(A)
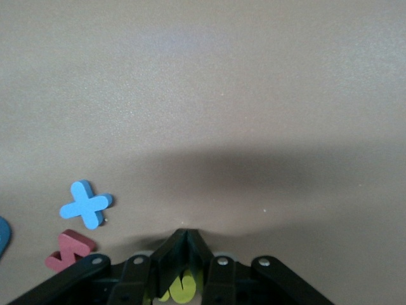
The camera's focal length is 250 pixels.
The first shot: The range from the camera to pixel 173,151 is 152 millimetres.
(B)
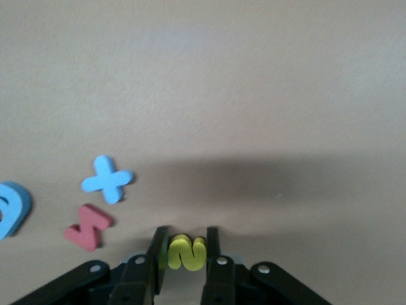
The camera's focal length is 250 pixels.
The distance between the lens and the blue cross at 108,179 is 152 millimetres.
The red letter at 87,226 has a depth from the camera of 154 millimetres.
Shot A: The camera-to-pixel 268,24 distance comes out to 146 millimetres.
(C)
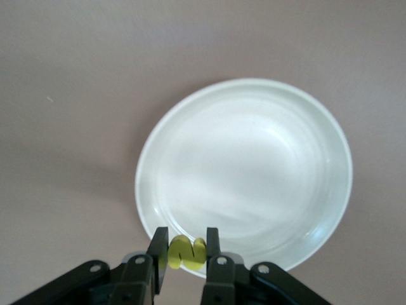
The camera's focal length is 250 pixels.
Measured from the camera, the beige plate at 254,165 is 239 millimetres away.
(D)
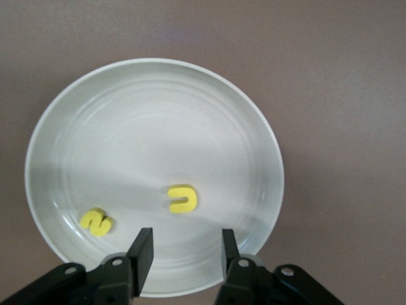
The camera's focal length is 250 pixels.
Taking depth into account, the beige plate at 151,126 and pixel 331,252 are 214 millimetres apart.
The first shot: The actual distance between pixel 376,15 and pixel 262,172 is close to 115 millimetres.
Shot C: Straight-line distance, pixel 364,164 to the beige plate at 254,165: 118 millimetres.
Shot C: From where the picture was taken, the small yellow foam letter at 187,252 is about 146 millimetres away.
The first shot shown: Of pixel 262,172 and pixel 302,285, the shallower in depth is pixel 302,285.
